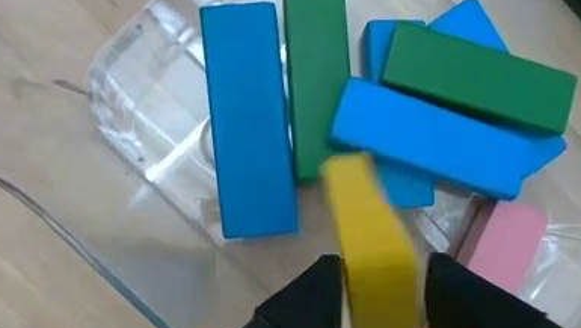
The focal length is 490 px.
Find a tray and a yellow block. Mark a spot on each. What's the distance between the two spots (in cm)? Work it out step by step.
Tray: at (154, 65), depth: about 20.0 cm
Yellow block: at (368, 250), depth: about 9.7 cm
Difference across the image: about 10.4 cm
Depth difference = 20.0 - 9.7 = 10.3 cm
Distance = sqrt(difference across the image^2 + depth difference^2) = sqrt(10.4^2 + 10.3^2) = 14.6 cm
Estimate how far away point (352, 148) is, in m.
0.185
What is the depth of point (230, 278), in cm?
20.4
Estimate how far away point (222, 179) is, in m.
0.186
